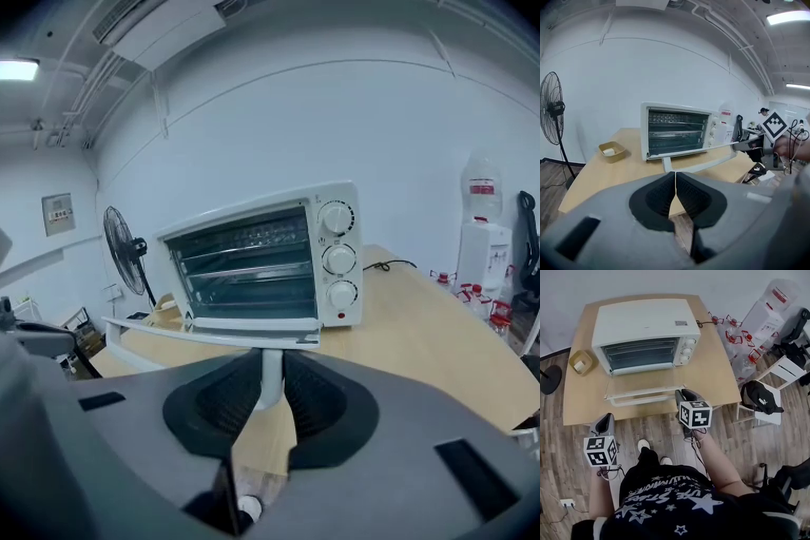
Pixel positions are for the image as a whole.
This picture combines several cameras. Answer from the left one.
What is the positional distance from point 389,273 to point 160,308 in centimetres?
81.1

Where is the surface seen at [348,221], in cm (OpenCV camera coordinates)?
(11.0, -6.9, 20.4)

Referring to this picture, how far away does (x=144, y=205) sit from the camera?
1415 millimetres

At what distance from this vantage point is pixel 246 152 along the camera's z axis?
1.006m

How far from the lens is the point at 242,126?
3.095 ft

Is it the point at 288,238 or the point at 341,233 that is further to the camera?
the point at 288,238

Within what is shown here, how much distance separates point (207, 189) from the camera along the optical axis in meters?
1.176

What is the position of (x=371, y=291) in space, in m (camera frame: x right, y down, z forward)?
(0.286, 0.061, 0.404)

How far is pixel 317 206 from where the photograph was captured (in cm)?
21.5

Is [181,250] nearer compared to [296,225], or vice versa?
[296,225]

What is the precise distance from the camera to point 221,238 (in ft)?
1.031

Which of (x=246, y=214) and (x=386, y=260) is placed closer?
(x=246, y=214)

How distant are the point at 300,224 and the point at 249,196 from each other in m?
0.983

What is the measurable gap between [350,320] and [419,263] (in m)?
1.152

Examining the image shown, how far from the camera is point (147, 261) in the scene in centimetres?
166.1

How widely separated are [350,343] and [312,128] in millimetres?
1237

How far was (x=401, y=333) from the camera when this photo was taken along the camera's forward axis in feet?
0.789

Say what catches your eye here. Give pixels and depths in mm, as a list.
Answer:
- oven (270, 265): 308 mm
